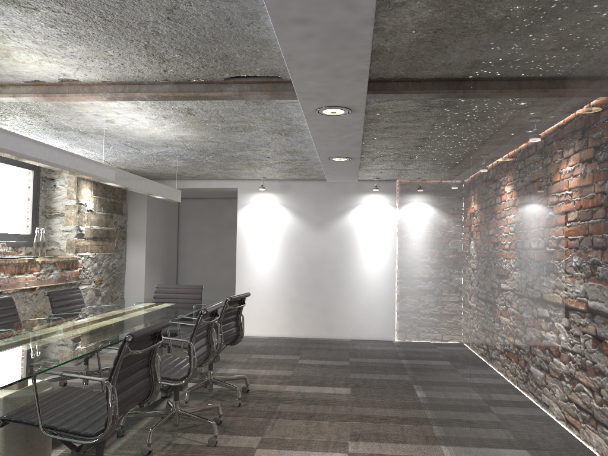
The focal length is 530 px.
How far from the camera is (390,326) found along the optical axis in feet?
23.1

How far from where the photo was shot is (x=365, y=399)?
13.9 feet

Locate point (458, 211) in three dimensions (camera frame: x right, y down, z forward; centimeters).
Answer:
(87, -9, 298)

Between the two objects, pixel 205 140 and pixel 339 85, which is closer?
pixel 339 85

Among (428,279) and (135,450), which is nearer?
(135,450)

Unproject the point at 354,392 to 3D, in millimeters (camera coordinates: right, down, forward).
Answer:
(430, 1390, 4457)

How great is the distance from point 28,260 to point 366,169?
372 centimetres

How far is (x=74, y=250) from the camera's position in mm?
6050

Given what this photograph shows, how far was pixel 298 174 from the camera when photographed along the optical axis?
6.74m

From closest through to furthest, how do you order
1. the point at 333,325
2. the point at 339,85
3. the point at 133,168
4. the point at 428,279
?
the point at 339,85 < the point at 428,279 < the point at 133,168 < the point at 333,325

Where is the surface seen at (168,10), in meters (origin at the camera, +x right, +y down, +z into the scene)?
(-0.54, -0.87, 2.12)

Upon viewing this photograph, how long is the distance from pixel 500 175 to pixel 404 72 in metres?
0.94

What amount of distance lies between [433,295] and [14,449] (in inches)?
107

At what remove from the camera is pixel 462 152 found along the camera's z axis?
2895 millimetres

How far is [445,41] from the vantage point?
238 centimetres

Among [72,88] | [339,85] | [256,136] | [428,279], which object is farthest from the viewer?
[256,136]

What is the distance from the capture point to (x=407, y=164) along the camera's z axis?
579 cm

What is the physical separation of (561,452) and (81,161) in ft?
9.36

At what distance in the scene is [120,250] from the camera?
23.7ft

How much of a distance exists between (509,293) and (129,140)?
3.73m

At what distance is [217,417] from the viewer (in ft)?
11.7

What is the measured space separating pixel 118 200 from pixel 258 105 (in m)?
4.27

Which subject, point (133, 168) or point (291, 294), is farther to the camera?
point (291, 294)
